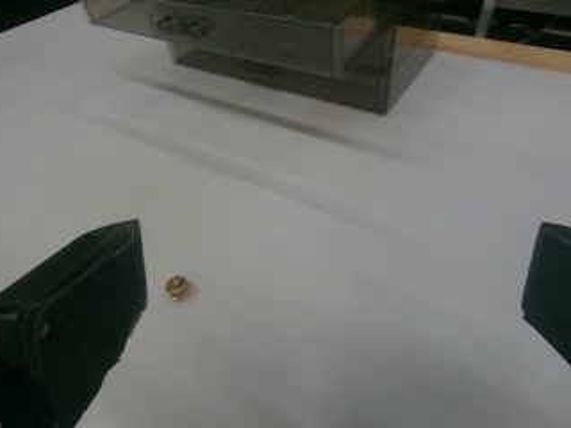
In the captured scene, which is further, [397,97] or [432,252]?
[397,97]

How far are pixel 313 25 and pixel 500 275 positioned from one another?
166 mm

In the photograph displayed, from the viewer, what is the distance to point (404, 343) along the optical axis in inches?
7.15

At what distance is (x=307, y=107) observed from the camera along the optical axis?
32.7 centimetres

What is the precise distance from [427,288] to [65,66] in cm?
43.3

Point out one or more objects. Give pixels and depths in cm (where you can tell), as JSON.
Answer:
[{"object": "smoky clear drawer box", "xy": [291, 43]}, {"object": "tiny gold nut", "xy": [177, 288], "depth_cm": 20.5}]

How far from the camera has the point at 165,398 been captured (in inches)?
6.79

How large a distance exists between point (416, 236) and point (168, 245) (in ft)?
0.481

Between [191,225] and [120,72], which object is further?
[120,72]

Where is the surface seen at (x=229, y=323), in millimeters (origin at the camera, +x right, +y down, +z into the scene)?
(-28, 55, 195)

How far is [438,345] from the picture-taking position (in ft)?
0.589

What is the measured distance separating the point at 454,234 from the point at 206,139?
7.64 inches

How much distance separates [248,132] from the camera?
30.9 centimetres

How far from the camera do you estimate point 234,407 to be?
0.168 meters

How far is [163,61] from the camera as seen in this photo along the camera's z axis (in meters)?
0.413

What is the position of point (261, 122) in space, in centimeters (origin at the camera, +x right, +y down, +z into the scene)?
(-2.0, -7.5, 31.8)

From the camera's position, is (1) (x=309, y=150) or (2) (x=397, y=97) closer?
(1) (x=309, y=150)

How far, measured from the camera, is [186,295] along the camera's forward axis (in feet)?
0.684
